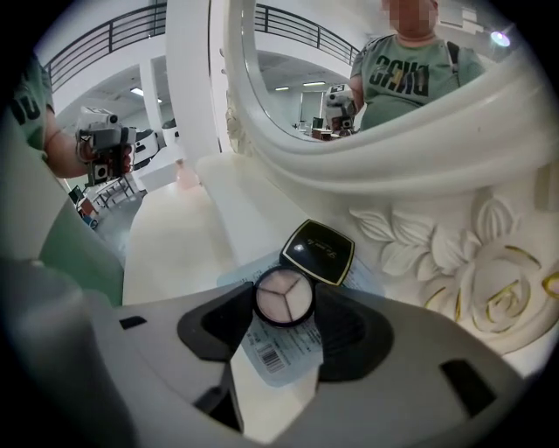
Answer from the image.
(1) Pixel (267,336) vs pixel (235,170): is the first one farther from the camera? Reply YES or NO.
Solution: NO.
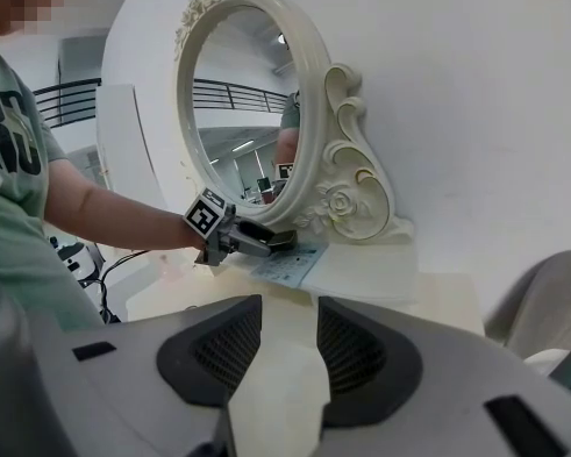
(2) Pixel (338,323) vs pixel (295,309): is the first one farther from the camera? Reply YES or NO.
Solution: NO.
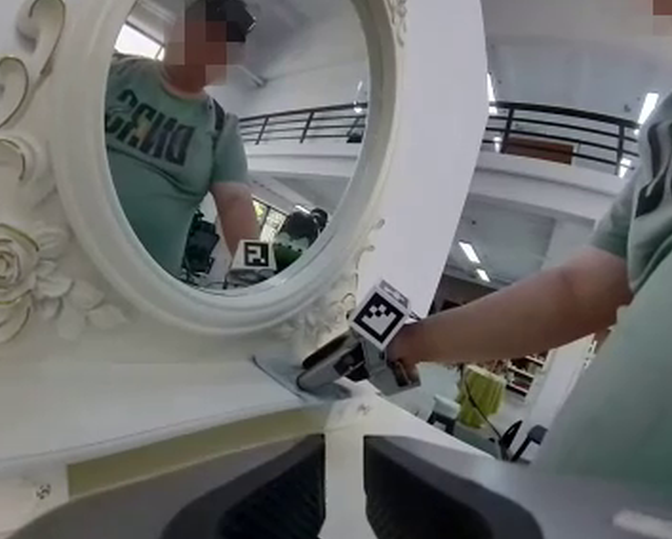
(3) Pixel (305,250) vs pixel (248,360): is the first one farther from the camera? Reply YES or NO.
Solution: YES.
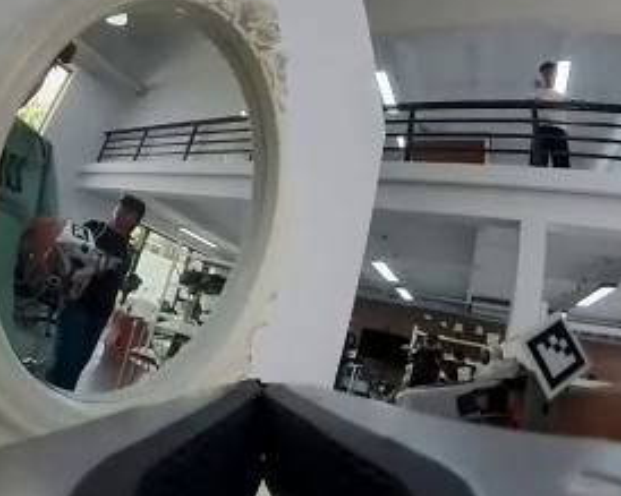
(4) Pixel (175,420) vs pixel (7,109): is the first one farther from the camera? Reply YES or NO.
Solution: NO.
